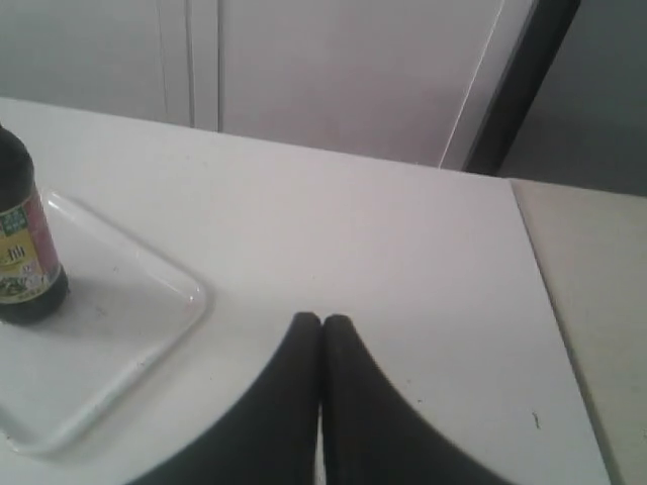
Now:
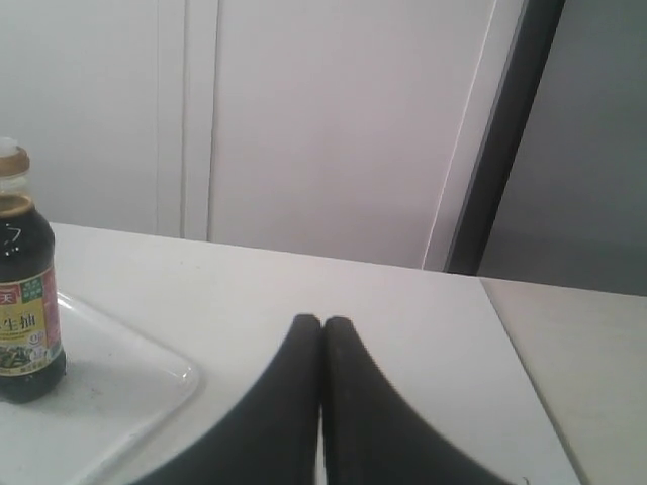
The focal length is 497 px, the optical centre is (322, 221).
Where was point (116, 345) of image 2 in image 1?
[120, 258]
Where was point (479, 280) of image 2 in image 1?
[510, 183]
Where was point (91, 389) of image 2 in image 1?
[96, 309]
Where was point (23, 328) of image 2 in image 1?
[13, 260]
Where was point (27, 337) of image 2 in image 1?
[19, 268]
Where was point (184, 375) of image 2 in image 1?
[191, 297]
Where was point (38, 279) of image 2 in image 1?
[20, 210]
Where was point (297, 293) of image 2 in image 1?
[311, 199]
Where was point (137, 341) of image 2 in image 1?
[142, 254]
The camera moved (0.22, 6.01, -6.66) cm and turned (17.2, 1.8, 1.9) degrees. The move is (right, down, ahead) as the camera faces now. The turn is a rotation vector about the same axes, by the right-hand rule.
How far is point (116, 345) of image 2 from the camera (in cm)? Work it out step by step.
In image 1: (120, 258)
Lens distortion: small
Without the rotation = (120, 258) rotated by (-17.2, -1.8, -1.9) degrees = (90, 426)
Disparity in y = 426 - 345 = 81 px
Pixels from centre = 426 - 221 = 205 px
Depth = (focal length · move down - pixels from centre · move ahead) / disparity = (497 · 6.01 - 205 · (-6.66)) / 81 = (2986.97 - (-1365.3)) / 81 = 4352.27 / 81 = 53.7 cm
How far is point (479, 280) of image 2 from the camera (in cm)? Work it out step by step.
In image 1: (510, 183)
Lens distortion: small
Without the rotation = (510, 183) rotated by (-17.2, -1.8, -1.9) degrees = (497, 328)
Disparity in y = 328 - 280 = 48 px
Pixels from centre = 328 - 221 = 107 px
Depth = (focal length · move down - pixels from centre · move ahead) / disparity = (497 · 6.01 - 107 · (-6.66)) / 48 = (2986.97 - (-712.62)) / 48 = 3699.59 / 48 = 77.1 cm
